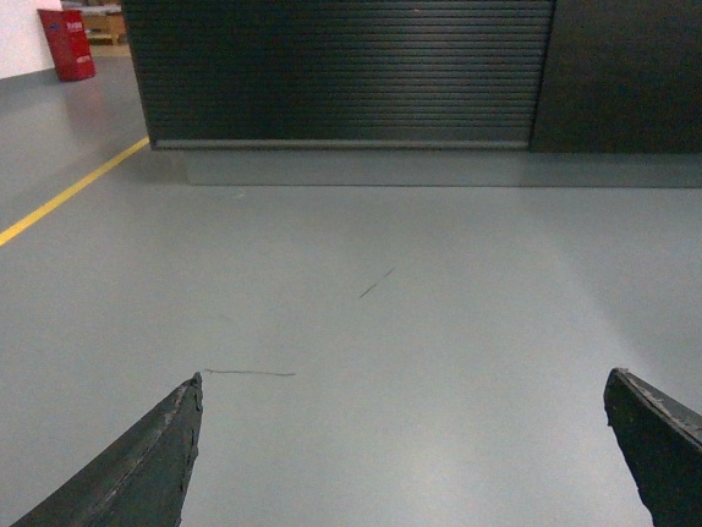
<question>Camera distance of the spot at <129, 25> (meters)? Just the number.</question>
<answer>1.494</answer>
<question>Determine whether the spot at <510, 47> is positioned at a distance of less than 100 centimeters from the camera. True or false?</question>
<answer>False</answer>
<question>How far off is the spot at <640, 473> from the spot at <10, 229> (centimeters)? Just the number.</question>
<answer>181.4</answer>
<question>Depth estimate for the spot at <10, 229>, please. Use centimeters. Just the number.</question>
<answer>151.8</answer>
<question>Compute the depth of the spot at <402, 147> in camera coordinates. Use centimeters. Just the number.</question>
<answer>166.0</answer>
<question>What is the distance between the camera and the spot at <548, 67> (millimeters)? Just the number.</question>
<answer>1528</answer>
